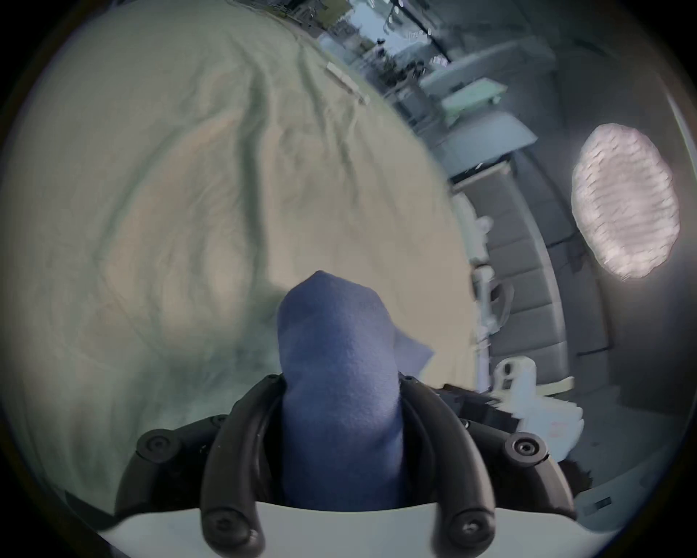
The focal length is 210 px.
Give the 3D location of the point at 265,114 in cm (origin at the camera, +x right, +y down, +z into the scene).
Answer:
(-8.5, -17.0, 15.7)

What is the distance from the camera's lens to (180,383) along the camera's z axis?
7.2 cm

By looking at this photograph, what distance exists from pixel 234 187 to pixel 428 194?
525 mm

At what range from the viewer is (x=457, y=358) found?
1.255 ft

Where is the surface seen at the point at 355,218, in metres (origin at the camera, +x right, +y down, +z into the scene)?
(0.008, -0.067, 0.221)

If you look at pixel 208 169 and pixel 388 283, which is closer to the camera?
pixel 208 169

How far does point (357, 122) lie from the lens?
31.2 centimetres

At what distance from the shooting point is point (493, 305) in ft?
2.24

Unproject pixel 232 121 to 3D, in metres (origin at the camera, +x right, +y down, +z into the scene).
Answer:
(-0.102, -0.140, 0.127)

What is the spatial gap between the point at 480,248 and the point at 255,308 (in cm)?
82.0

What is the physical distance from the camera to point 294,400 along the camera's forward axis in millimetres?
68

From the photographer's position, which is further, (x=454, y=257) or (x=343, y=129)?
(x=454, y=257)

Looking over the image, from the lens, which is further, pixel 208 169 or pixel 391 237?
pixel 391 237

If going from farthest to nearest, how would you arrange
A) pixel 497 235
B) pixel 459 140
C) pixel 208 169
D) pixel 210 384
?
pixel 459 140, pixel 497 235, pixel 208 169, pixel 210 384

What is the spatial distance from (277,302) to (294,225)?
6.5cm

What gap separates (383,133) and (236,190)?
1.406 feet

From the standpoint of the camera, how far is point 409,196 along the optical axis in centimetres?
38.0

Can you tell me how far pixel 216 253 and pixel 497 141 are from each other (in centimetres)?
338.7

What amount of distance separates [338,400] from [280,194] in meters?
0.15

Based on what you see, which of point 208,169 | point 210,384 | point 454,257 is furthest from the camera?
point 454,257

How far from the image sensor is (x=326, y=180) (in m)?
0.20

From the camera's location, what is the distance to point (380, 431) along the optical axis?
0.06 m

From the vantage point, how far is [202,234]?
0.10 metres
